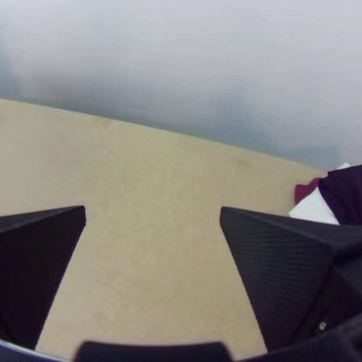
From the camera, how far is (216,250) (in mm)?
319

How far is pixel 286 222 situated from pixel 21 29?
774 millimetres

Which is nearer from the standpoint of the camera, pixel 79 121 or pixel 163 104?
pixel 79 121

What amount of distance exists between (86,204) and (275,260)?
0.326 metres

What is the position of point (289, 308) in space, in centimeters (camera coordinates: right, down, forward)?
(3.6, 4.2, 6.0)

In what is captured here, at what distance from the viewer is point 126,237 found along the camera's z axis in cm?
31.7

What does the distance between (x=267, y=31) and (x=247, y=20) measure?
45 mm

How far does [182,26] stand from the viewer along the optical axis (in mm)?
399

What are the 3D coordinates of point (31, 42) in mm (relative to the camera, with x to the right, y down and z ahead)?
(-434, -403, 479)

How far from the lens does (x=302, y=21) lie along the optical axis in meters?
0.324

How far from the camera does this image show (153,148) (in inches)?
17.04

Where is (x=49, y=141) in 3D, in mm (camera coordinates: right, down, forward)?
(-273, -78, 418)

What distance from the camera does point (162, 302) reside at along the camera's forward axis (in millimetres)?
266

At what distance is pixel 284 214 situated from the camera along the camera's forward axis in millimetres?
364

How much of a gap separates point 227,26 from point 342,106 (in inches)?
13.03

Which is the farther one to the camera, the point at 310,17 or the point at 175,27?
the point at 175,27

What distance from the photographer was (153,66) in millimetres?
488

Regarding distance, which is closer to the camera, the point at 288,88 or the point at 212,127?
the point at 288,88

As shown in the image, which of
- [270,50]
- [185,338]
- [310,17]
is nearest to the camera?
[185,338]

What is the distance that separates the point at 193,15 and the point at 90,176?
1.234 feet

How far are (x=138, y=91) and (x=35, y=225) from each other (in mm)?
551

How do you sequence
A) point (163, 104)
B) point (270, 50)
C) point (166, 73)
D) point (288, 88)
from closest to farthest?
1. point (270, 50)
2. point (288, 88)
3. point (166, 73)
4. point (163, 104)

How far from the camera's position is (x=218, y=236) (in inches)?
13.12
